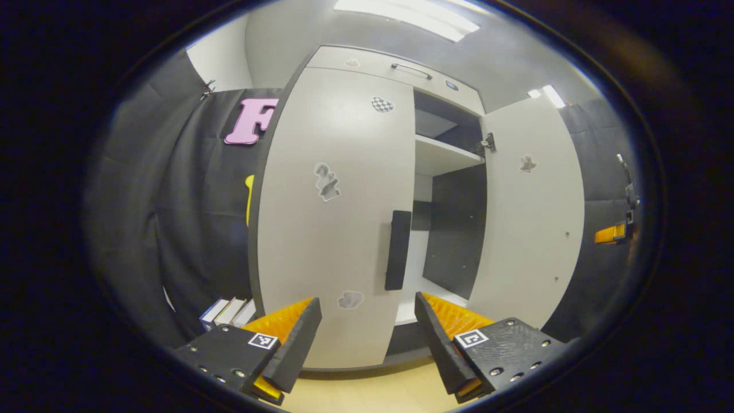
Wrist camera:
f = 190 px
What's the range from the camera to the white shelf at (445, 157)? A rough figure will do. Don't use digits. Answer: four hundred fifty-eight millimetres
Depth of the dark vertical bar handle at (397, 249) from the viewer? A rough figure will do. Don't use digits. Answer: three hundred six millimetres
From the white shelf at (445, 157), how far is the dark vertical bar handle at (397, 249)? A rough figure will do. Don't use digits. Answer: three hundred thirty-one millimetres
